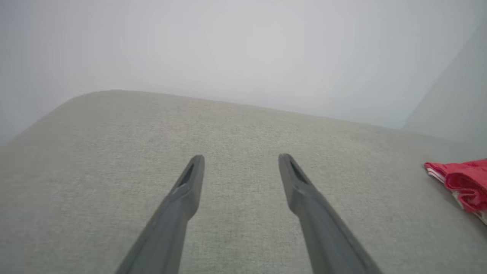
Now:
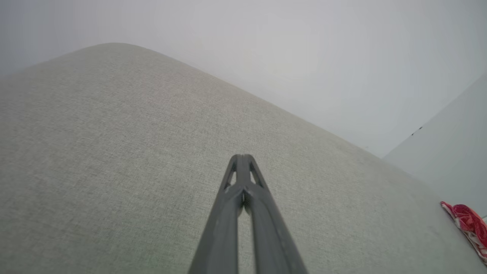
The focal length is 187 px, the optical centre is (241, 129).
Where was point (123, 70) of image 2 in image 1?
[87, 128]
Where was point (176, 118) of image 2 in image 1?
[152, 172]
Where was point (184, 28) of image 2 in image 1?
[151, 55]
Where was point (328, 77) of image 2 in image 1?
[320, 59]
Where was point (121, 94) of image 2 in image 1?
[84, 163]
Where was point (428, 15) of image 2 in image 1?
out of view
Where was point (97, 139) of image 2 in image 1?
[56, 238]
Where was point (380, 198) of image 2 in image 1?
[422, 188]
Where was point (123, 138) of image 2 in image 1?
[87, 227]
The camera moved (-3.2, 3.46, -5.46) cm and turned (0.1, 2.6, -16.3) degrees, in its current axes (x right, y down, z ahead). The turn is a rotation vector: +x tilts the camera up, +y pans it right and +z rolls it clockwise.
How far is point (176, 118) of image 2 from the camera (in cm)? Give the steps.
In image 1: (152, 172)
Lens distortion: small
Corrected for the turn = (152, 172) rotated by (-0.1, -2.6, 16.3) degrees = (133, 145)
Parallax in x = 133 - 176 = -43 px
Pixels from centre = 133 - 241 = -108 px
Depth = (focal length * move right - pixels from centre * move ahead) / parallax = (187 * (-3.2) - (-108) * (-5.46)) / (-43) = (-598.4 - 589.68) / (-43) = -1188.08 / (-43) = 27.6 cm
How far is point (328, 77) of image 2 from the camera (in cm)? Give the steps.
In image 1: (320, 59)
Lens distortion: small
Corrected for the turn = (320, 59) rotated by (-0.1, -2.6, 16.3) degrees = (326, 84)
Parallax in y = 84 - 77 = 7 px, too small to triangulate
Depth: about 60.6 cm
